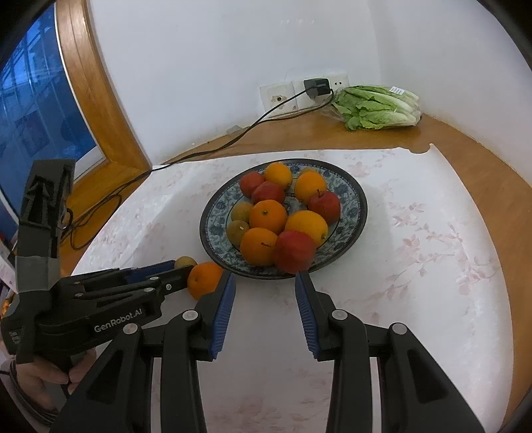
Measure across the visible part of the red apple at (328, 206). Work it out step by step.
True size: about 3.0 cm
Edges: (313, 195), (340, 215)
Size in pixels = sqrt((340 - 313)^2 + (215 - 195)^2) = 34 px
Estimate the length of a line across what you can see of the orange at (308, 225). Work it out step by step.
True size: about 3.5 cm
Edges: (290, 216), (327, 234)
Size in pixels = sqrt((327 - 290)^2 + (234 - 216)^2) = 41 px
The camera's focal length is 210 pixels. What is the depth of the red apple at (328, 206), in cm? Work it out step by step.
Depth = focal length * true size / size in pixels = 210 * 3.0 / 34 = 18.5 cm
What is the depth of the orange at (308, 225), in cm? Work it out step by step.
Depth = focal length * true size / size in pixels = 210 * 3.5 / 41 = 17.9 cm
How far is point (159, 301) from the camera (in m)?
0.115
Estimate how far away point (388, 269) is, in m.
0.147
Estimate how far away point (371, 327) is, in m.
0.071
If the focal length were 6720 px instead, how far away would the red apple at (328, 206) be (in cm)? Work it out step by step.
Depth = focal length * true size / size in pixels = 6720 * 3.0 / 34 = 592.9 cm
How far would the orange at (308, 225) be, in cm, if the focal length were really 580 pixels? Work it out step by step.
Depth = focal length * true size / size in pixels = 580 * 3.5 / 41 = 49.5 cm
